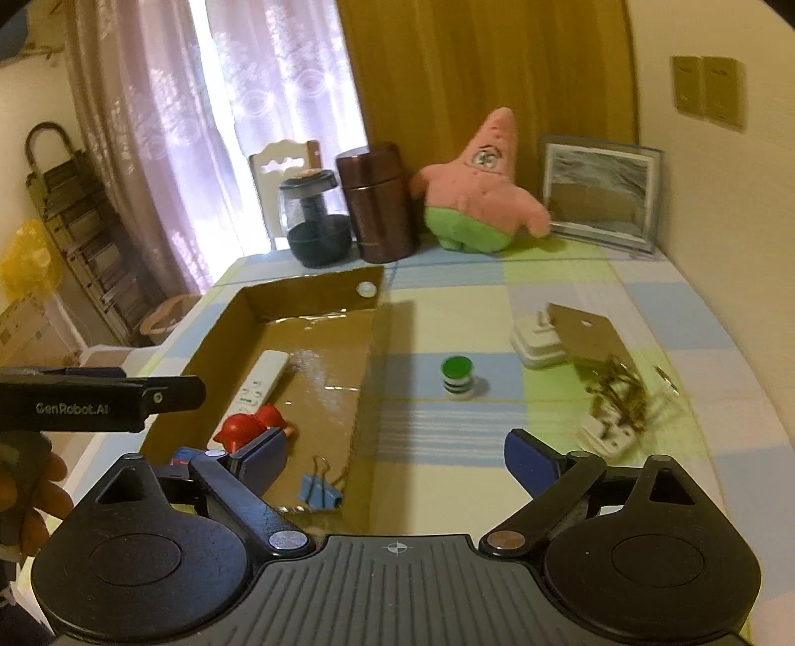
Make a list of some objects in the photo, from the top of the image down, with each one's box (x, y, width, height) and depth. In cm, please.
1. pink starfish plush toy: [410, 107, 140, 146]; 51.5 cm
2. silver picture frame: [540, 136, 124, 118]; 49.9 cm
3. brown metal canister: [336, 143, 83, 120]; 55.4 cm
4. brown cardboard box: [142, 267, 247, 265]; 49.2 cm
5. brown cardboard piece: [548, 304, 89, 68]; 34.8 cm
6. white power adapter: [510, 309, 57, 59]; 36.2 cm
7. brown cardboard piece: [81, 347, 52, 20]; 112.1 cm
8. white power strip: [207, 350, 82, 100]; 40.7 cm
9. green and white jar: [441, 356, 35, 45]; 34.2 cm
10. red toy: [254, 404, 34, 26]; 34.3 cm
11. white power adapter: [579, 409, 58, 52]; 26.4 cm
12. red toy: [213, 413, 54, 41]; 31.7 cm
13. blue binder clip: [299, 455, 43, 55]; 28.3 cm

